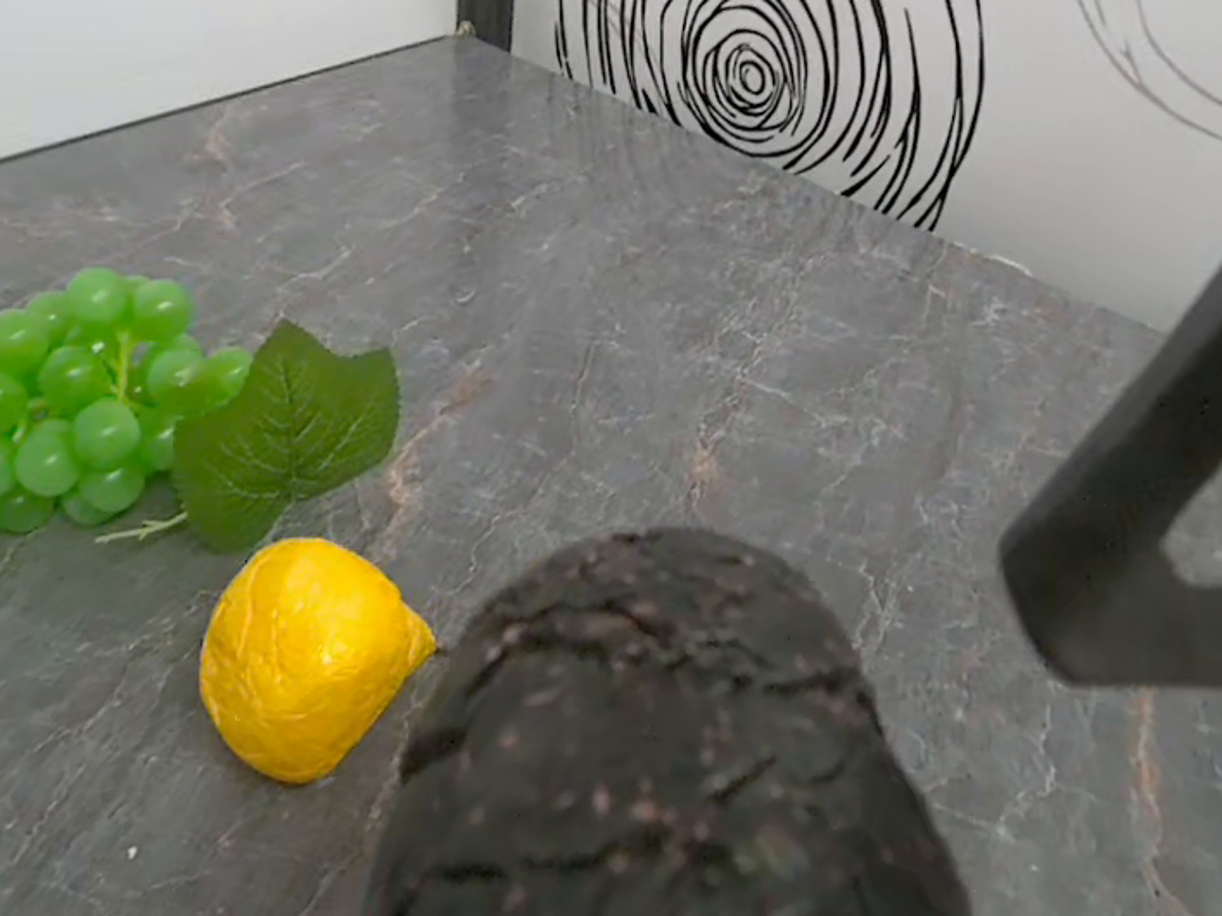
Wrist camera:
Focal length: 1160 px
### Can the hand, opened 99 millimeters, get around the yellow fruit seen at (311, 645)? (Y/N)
Y

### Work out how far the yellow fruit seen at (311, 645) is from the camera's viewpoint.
288 millimeters

